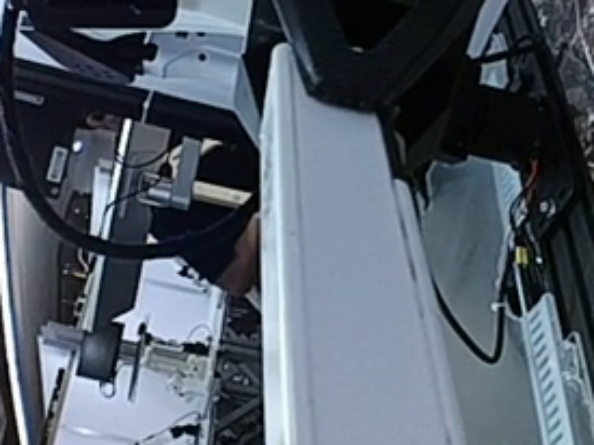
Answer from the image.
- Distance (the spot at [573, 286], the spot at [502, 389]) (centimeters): 12.6
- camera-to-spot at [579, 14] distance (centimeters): 58.6
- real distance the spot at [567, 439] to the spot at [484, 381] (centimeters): 15.6
